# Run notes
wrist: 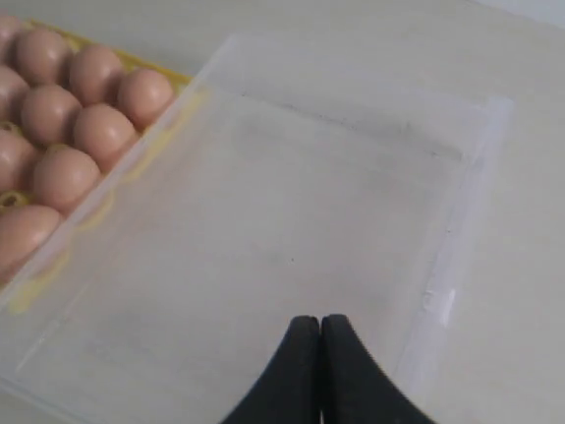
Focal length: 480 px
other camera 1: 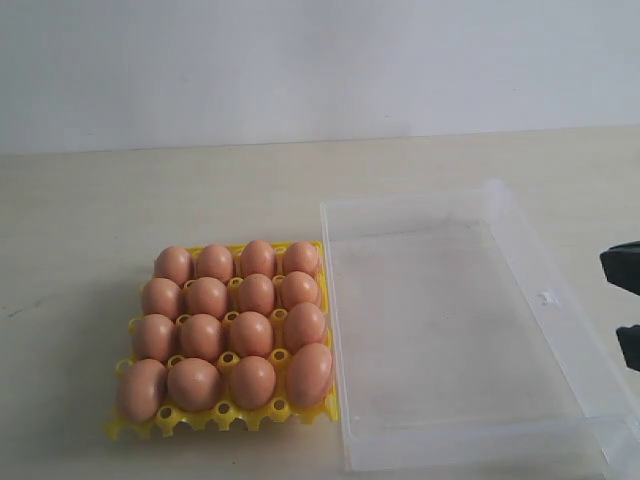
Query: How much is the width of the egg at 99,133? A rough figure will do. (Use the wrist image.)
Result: about 0.04 meters
